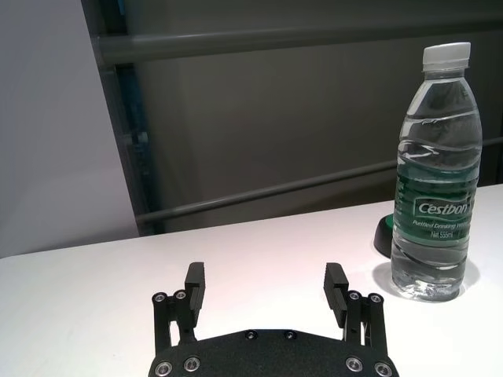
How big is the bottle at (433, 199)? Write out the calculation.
Physical span ≈ 22.7 cm
Endpoints: (422, 299), (452, 43)
Span in the image = √((452 - 422)² + (299 - 43)²) = 258 px
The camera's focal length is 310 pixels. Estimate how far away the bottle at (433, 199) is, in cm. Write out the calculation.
Distance = focal length · physical span / span in the image = 310 · 22.7 / 258 = 27.3 cm
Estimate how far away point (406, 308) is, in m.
0.285
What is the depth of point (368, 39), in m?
0.762
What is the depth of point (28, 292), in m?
0.378
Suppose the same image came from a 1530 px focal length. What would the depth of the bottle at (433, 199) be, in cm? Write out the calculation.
Distance = focal length · physical span / span in the image = 1530 · 22.7 / 258 = 134.6 cm
